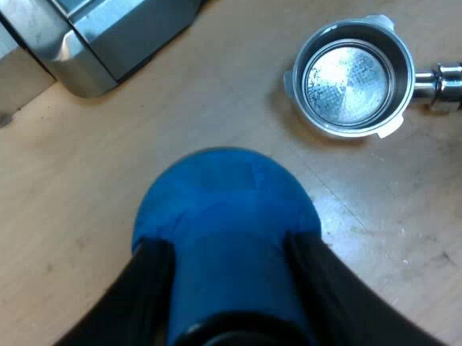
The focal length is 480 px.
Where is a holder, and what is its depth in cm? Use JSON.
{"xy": [350, 75], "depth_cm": 26.1}
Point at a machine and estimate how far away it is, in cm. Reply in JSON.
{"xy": [127, 20], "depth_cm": 24.3}
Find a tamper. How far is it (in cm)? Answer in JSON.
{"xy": [223, 195], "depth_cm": 11.4}
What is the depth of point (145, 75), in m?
0.290
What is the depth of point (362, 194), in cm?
27.3
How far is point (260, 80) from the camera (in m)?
0.286
